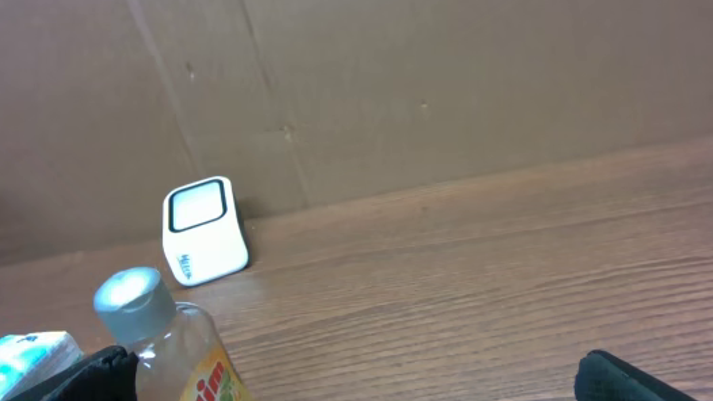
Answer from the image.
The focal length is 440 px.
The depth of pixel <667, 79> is 0.536 metres.
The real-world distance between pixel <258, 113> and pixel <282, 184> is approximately 0.109 metres.
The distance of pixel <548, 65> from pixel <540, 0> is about 0.077 metres.
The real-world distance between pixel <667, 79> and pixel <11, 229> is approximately 1.004 metres.
